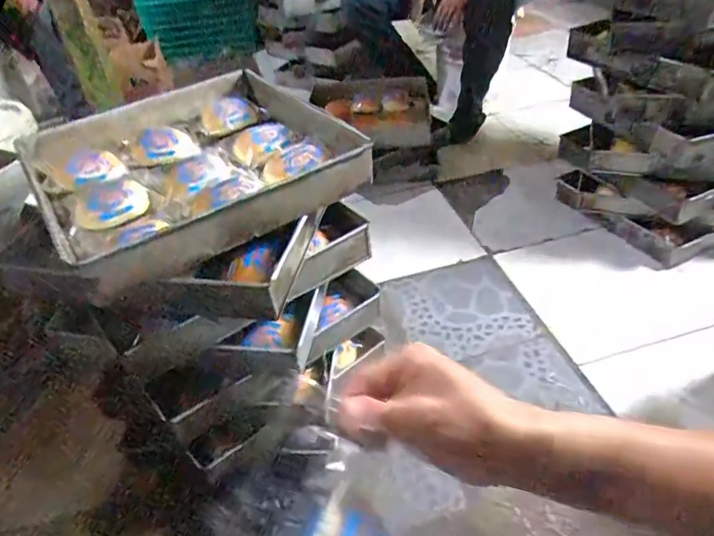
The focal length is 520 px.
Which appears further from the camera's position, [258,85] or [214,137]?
[258,85]

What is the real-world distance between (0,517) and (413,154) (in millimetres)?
1355

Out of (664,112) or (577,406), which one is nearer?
(577,406)

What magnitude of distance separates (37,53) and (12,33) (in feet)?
0.346

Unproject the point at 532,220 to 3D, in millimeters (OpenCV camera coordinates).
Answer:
(493, -132, 1471)

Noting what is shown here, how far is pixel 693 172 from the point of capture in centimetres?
117.0

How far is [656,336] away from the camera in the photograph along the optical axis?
1.431 meters

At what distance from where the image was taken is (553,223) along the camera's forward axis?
57.46 inches

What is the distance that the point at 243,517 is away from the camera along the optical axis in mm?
878

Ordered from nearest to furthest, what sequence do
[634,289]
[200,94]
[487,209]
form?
[200,94] < [634,289] < [487,209]

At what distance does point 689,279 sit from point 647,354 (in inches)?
13.77

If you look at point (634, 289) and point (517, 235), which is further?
point (517, 235)

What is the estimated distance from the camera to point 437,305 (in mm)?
1251

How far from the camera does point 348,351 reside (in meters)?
1.010

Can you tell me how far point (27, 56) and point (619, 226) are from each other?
7.592ft

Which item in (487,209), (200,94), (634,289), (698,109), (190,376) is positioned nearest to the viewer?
(190,376)

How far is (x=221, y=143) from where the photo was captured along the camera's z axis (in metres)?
0.833

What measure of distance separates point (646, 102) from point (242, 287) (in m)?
1.008

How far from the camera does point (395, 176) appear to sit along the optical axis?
171.8cm

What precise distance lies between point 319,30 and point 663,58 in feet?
4.529

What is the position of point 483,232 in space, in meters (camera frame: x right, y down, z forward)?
(0.373, -0.104, 1.538)

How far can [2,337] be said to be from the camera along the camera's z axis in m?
0.978

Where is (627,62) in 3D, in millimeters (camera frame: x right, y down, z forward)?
(669, -508, 1290)
